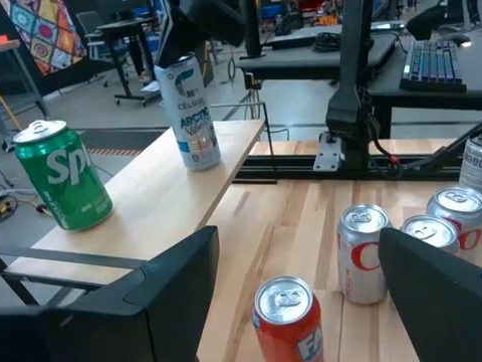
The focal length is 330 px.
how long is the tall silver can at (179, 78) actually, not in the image 15.1 centimeters
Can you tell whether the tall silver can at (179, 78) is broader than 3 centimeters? yes
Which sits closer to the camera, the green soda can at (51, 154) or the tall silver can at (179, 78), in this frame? the green soda can
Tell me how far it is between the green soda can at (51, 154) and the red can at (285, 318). 29.0 centimeters
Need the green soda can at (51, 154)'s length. 13.3 centimeters
